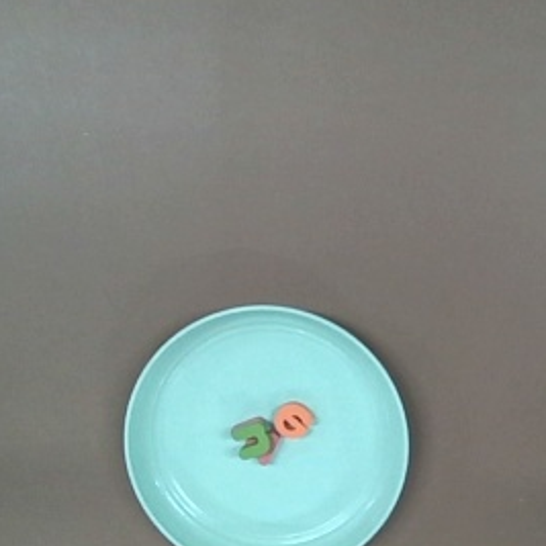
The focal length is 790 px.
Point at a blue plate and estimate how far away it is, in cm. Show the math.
Pixel: (289, 516)
Endpoints: (125, 442), (407, 442)
Size in the image = 407 - 125 = 282 px
Physical size ≈ 19.9 cm
Distance = focal length × physical size / size in the image = 790 × 19.9 / 282 = 55.7 cm
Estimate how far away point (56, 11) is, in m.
0.53
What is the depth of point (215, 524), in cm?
58.2
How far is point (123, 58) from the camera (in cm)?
53.1
